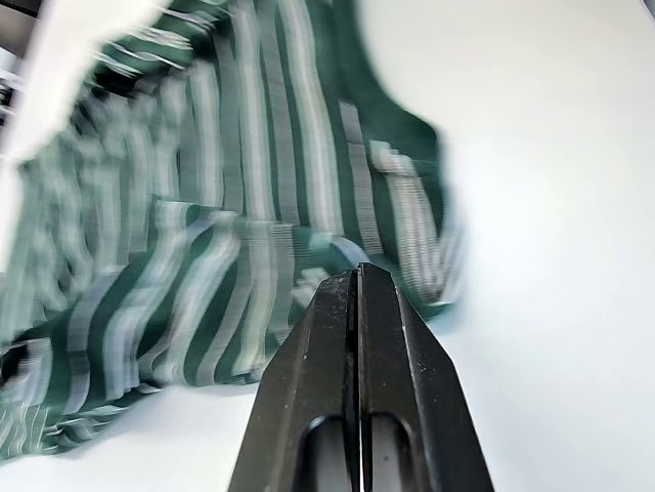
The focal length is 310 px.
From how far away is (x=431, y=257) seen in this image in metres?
0.13

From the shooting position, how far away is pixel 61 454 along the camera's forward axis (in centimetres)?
21.8

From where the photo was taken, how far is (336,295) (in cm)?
7.5

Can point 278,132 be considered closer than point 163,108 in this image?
Yes

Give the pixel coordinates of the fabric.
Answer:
(308, 297)

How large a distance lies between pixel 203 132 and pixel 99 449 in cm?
22.8

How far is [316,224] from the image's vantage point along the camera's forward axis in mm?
154

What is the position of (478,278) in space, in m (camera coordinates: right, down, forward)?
(0.056, 0.006, 0.125)

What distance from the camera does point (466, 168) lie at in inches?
5.52

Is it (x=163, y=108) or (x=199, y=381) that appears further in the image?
(x=163, y=108)

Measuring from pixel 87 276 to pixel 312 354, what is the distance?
268mm

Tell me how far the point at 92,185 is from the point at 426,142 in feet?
1.00

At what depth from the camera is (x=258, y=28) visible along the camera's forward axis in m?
0.22

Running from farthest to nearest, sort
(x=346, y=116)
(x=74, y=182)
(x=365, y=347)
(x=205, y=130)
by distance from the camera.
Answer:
(x=74, y=182) > (x=205, y=130) > (x=346, y=116) > (x=365, y=347)

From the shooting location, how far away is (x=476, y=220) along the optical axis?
0.13 m

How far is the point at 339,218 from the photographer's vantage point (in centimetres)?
14.9

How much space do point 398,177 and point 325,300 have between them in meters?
0.09

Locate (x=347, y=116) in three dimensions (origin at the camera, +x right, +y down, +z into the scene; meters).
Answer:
(0.004, -0.078, 0.166)
